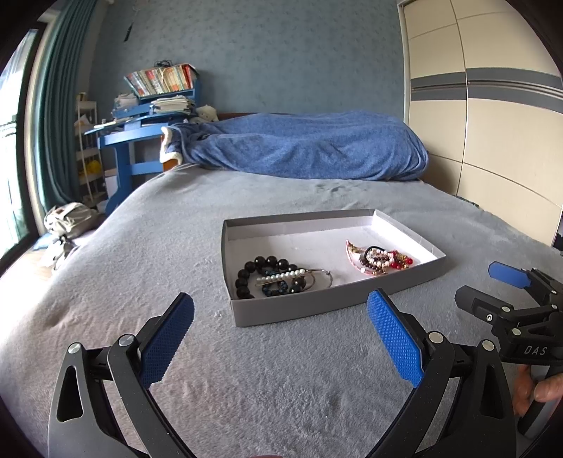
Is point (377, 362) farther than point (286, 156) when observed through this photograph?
No

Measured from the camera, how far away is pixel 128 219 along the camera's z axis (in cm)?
38.3

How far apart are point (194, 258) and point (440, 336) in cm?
29.8

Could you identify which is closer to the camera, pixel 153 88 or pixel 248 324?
pixel 248 324

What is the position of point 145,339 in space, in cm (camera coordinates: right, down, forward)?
(-5.3, 4.1, 6.5)

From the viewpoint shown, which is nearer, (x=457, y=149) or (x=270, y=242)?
(x=270, y=242)

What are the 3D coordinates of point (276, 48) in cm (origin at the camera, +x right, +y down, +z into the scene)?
(-4.2, -154.4, 132.8)

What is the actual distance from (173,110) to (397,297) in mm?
1357

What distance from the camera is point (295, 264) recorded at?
0.291 meters

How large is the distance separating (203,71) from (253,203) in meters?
1.607

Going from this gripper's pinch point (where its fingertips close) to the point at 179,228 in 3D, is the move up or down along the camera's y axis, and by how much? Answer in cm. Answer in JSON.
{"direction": "up", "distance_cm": 4.3}

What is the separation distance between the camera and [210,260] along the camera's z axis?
11.54 inches

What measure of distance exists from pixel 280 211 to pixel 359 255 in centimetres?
23.2

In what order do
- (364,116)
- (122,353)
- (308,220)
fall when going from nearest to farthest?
(122,353) < (308,220) < (364,116)

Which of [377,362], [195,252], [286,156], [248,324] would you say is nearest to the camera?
[377,362]

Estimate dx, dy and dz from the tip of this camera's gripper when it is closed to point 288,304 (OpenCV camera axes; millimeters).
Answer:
(6, 29, 56)

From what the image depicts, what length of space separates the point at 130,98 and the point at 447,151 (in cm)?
254.5

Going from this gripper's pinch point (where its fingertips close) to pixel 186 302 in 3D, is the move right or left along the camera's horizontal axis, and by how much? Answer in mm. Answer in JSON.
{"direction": "left", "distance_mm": 48}

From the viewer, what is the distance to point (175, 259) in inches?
11.29

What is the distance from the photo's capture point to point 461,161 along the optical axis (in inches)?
44.09

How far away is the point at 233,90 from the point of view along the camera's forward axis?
4.790 feet

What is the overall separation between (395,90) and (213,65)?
1.690 meters

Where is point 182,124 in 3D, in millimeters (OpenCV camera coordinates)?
(-525, -573, 957)

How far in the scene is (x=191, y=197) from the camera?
1.838ft

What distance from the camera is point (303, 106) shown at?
5.219ft

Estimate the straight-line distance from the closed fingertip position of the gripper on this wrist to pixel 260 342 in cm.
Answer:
7.9

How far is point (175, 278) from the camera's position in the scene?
0.812 ft
